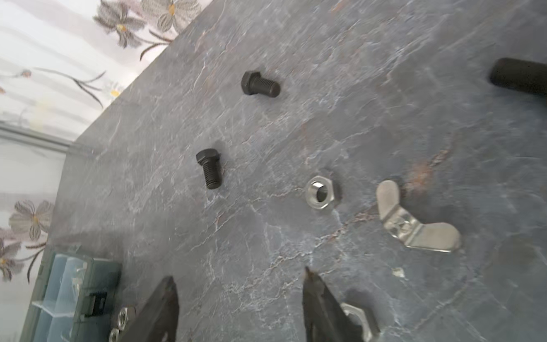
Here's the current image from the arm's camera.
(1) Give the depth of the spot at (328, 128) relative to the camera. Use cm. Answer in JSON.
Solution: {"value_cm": 24.6}
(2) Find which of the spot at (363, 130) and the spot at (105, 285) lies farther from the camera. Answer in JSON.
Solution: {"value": "spot at (105, 285)"}
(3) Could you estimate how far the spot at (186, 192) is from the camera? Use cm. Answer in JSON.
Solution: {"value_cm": 35.3}
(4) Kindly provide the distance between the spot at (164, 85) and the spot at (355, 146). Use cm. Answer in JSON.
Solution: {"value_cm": 36.2}
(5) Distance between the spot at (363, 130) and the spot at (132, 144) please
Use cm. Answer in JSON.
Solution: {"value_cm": 41.8}
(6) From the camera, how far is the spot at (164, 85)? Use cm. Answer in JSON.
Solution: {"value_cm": 45.8}
